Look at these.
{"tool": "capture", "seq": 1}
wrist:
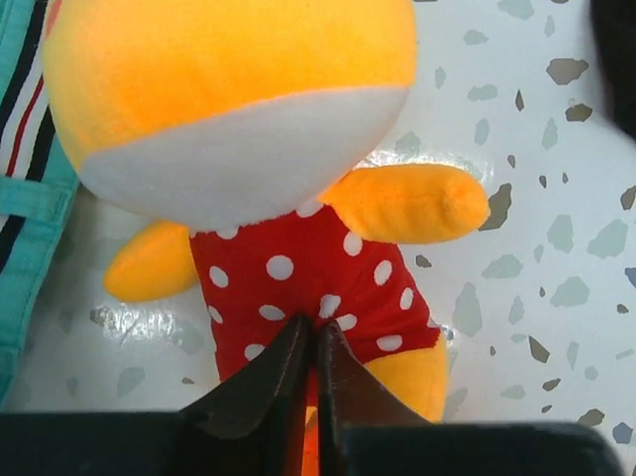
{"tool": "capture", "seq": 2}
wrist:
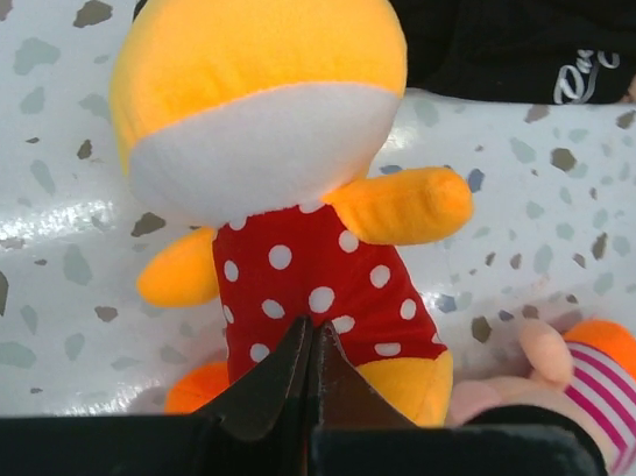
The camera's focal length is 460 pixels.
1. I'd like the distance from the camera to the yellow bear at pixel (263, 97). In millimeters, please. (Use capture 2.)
127 mm
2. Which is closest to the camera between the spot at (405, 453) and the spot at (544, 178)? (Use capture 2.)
the spot at (405, 453)
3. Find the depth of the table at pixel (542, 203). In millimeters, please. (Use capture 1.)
212 mm
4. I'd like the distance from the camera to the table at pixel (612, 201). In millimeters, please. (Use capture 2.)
316 mm
